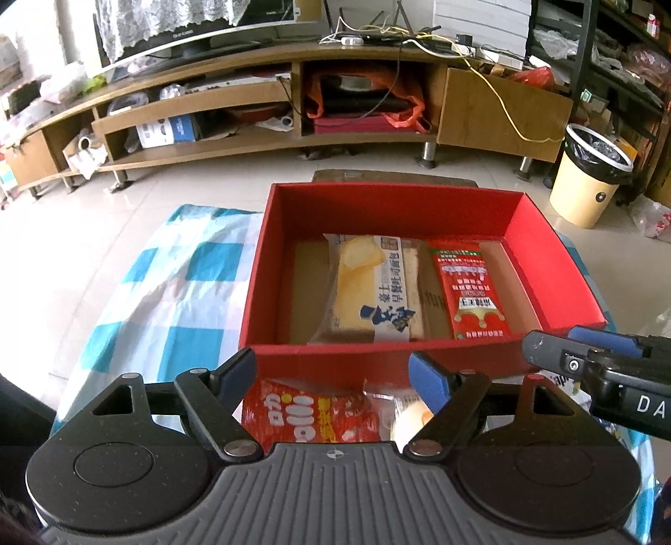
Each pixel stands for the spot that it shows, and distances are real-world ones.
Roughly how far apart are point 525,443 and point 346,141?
0.899 m

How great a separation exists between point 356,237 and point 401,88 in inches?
28.84

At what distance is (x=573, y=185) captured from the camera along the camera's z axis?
72.6 centimetres

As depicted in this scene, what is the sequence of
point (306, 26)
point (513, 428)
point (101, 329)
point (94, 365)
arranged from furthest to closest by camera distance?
point (306, 26) → point (101, 329) → point (94, 365) → point (513, 428)

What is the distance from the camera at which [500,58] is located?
671 millimetres

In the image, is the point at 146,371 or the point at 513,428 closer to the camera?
the point at 513,428

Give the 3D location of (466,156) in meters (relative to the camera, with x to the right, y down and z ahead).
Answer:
(0.477, -0.461, 1.012)

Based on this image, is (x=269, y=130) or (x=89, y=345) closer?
(x=89, y=345)

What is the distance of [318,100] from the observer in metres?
0.752

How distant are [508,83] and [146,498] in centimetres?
95.9

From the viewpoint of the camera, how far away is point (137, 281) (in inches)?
11.57

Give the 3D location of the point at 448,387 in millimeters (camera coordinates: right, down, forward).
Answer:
(38, 35, 97)

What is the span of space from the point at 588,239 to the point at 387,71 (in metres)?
0.805

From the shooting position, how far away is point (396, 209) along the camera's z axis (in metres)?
0.314

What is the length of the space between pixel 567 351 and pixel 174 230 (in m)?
0.402

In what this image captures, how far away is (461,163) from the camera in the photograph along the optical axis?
97.4 centimetres

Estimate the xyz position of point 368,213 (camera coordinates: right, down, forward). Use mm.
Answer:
(33, -71, 315)

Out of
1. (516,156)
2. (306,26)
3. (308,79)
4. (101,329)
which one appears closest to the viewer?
(101,329)

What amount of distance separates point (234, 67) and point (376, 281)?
0.751 m

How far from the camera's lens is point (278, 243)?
289 mm

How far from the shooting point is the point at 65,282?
0.680m

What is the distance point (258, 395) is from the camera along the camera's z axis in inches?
7.60

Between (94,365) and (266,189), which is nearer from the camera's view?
(94,365)
